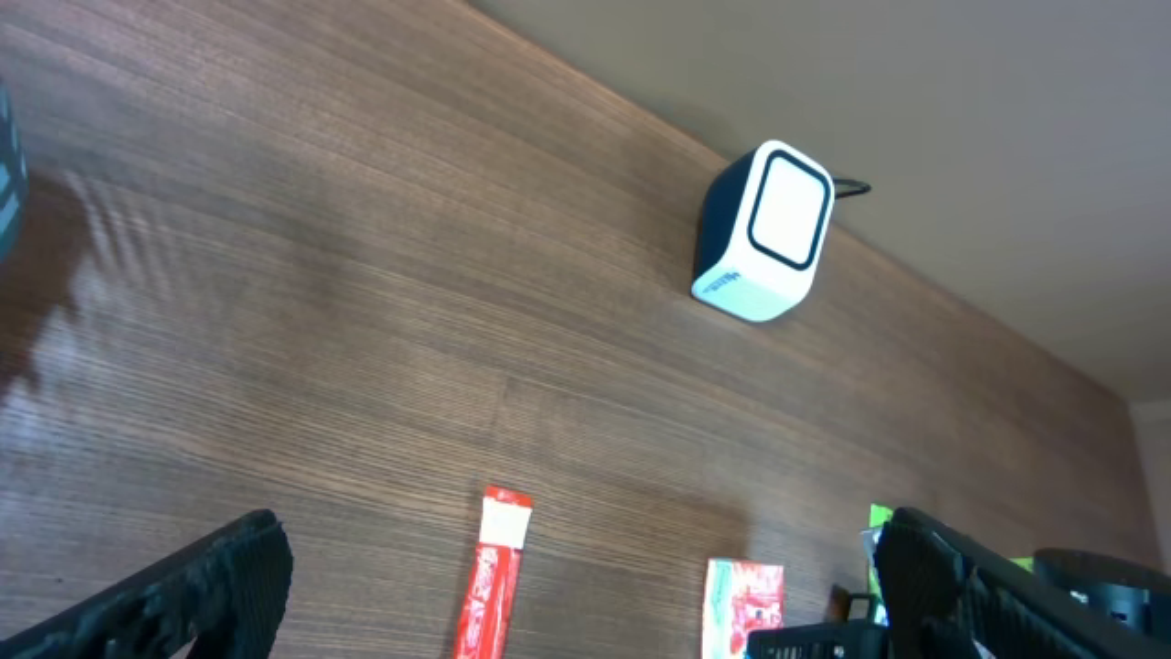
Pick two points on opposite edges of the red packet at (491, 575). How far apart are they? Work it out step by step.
Actual span ≈ 2.7 cm
Edge pixels: (472, 571), (515, 580)
Apparent span = √((515 - 472)² + (580 - 571)²) = 44 px
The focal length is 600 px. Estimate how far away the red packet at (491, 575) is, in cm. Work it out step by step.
Depth = focal length × actual span / apparent span = 600 × 2.7 / 44 = 36.8 cm
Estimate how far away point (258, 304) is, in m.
0.332
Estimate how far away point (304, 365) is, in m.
0.335
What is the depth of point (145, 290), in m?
0.307
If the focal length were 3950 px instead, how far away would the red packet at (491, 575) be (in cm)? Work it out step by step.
Depth = focal length × actual span / apparent span = 3950 × 2.7 / 44 = 242.4 cm
